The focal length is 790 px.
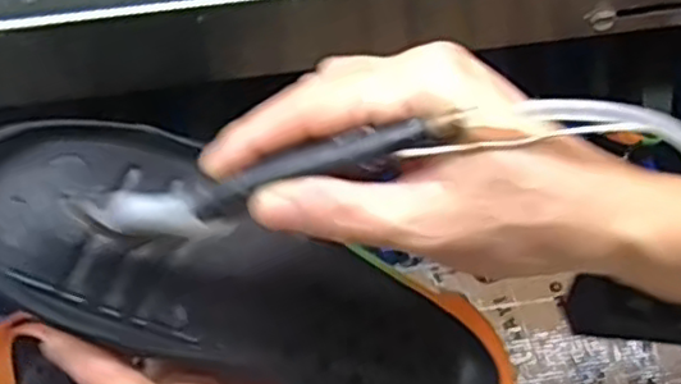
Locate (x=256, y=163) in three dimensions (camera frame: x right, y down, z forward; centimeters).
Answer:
(-2.9, -1.0, 29.0)

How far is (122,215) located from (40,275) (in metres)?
0.053

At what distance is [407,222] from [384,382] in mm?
146

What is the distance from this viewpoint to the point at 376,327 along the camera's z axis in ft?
1.278

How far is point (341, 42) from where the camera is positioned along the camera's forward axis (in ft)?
3.054

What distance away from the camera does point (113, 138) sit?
14.14 inches

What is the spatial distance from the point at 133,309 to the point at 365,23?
62.1 centimetres

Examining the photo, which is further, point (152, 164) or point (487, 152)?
point (152, 164)

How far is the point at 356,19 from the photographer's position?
91.7 cm

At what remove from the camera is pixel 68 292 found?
345mm

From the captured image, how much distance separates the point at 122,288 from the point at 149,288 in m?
0.011

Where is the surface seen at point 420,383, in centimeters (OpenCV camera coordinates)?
(4.0, 9.6, 39.2)

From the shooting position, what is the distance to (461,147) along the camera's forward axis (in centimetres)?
25.9

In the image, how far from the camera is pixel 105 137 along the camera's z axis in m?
0.357

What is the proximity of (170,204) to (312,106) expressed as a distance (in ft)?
0.247

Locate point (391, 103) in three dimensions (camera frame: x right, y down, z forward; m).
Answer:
(0.017, -0.029, 0.264)

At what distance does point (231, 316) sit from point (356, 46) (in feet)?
1.965

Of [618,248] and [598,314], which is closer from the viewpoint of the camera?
[618,248]

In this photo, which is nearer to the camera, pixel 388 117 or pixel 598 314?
pixel 388 117

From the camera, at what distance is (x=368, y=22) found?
91.5cm

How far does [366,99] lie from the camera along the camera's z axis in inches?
10.49
